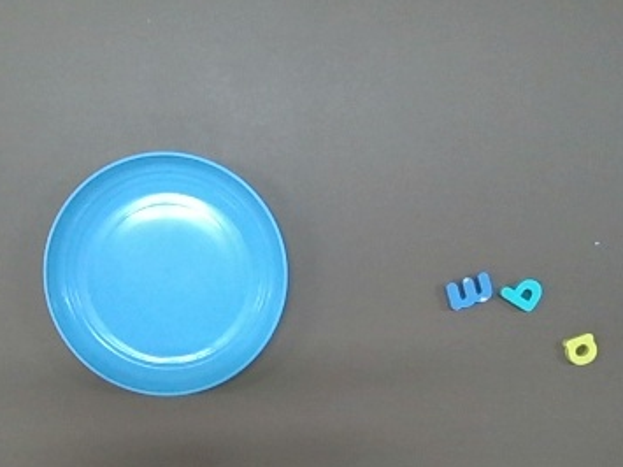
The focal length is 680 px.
Prompt: Tell me how wide the blue plate at x=164, y=253 is.
A) 196 mm
B) 313 mm
Response: A

Prompt: Could you estimate how far the blue plate at x=164, y=253 is from the camera?
A) 562 mm
B) 1046 mm
Response: A

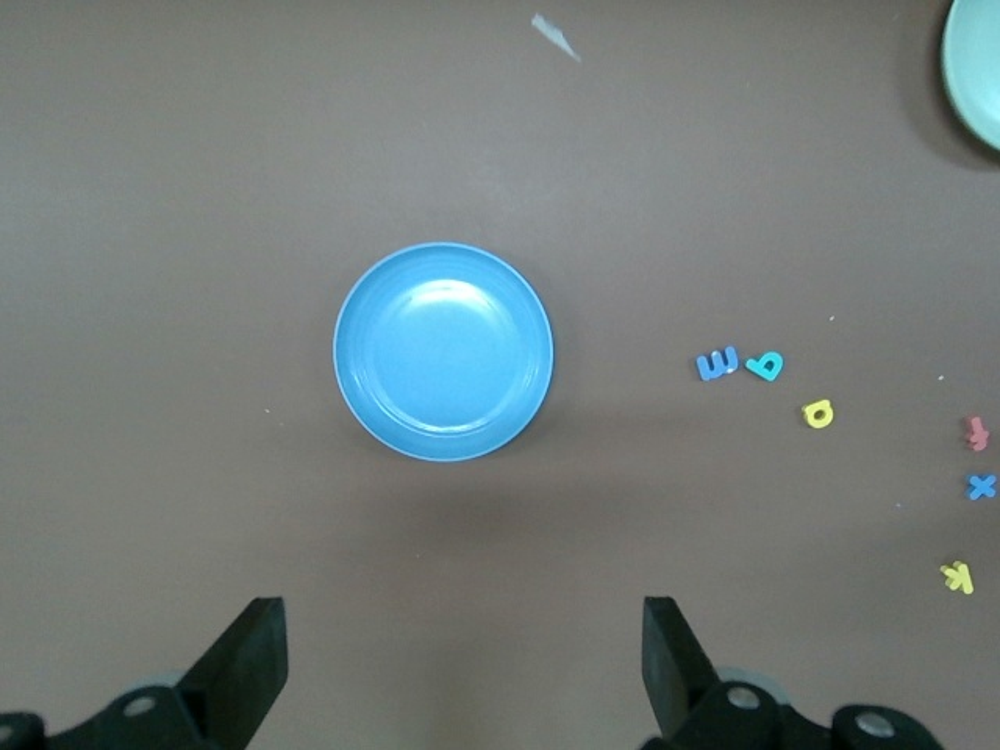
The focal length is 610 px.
Prompt: Could you estimate how far the blue plate at x=442, y=336 is from the camera?
A) 557 mm
B) 143 mm
C) 282 mm
D) 1100 mm
Response: A

